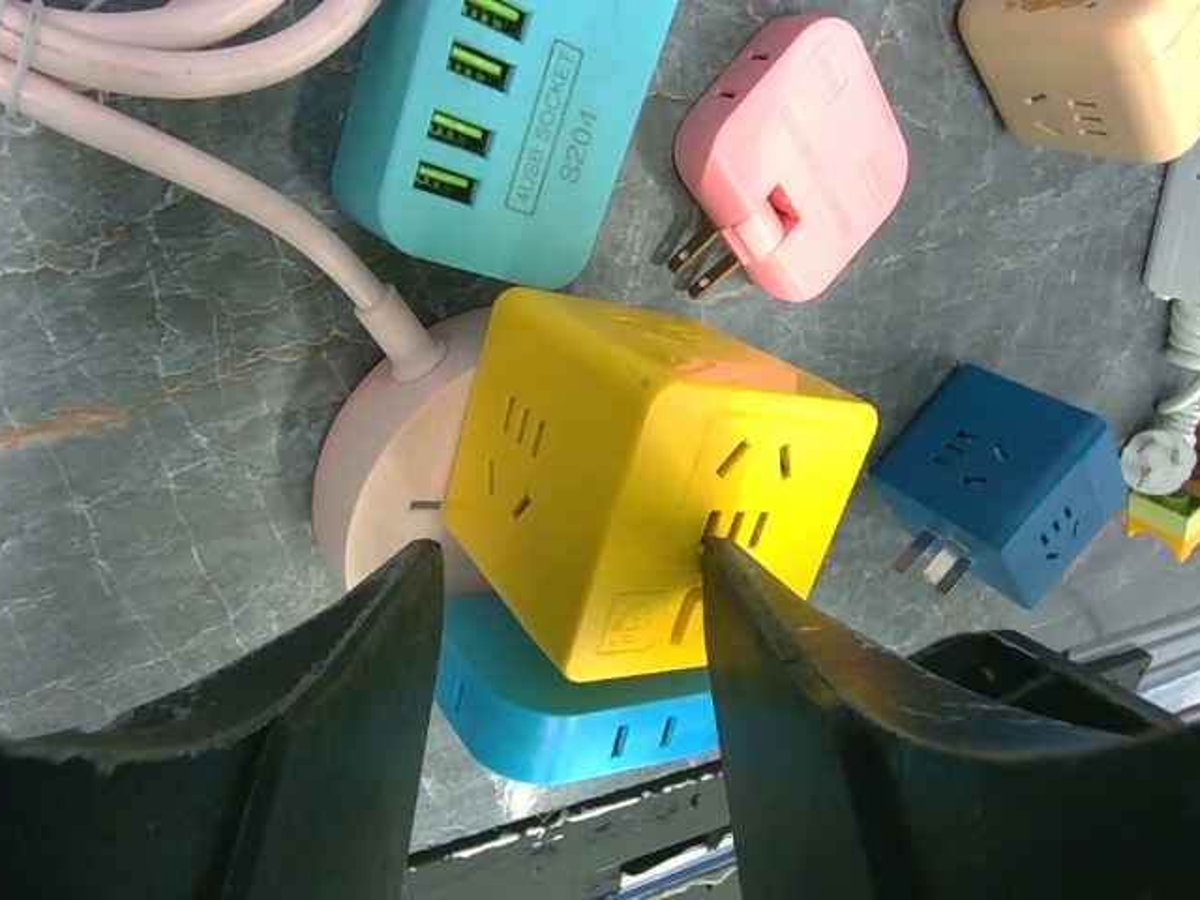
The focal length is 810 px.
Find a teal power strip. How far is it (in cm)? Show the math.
Location: (503, 83)
Edges: (358, 80), (625, 149)
Apparent size = sqrt((625 - 358)**2 + (149 - 80)**2) = 276 px
Real size ~ 5.4 cm
Depth = focal length * real size / apparent size = 810 * 5.4 / 276 = 15.8 cm
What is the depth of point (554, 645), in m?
0.144
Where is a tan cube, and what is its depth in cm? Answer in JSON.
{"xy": [1114, 74], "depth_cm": 21.1}
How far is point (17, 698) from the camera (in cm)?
18.6
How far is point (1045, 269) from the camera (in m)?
0.318
